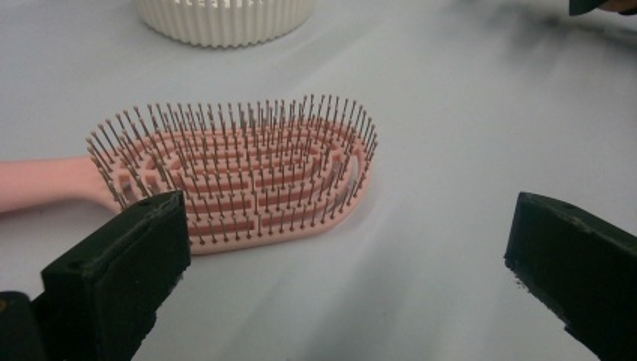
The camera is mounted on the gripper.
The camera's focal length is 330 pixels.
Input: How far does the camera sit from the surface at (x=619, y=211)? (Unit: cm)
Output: roughly 19.7 cm
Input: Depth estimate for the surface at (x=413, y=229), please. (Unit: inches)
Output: roughly 6.6 in
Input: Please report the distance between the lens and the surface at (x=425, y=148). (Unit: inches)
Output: roughly 8.1 in
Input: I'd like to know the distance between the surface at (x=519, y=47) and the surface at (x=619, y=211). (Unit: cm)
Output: roughly 18.0 cm
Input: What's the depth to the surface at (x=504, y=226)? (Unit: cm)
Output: roughly 17.7 cm
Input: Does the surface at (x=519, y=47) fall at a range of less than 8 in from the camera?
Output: no
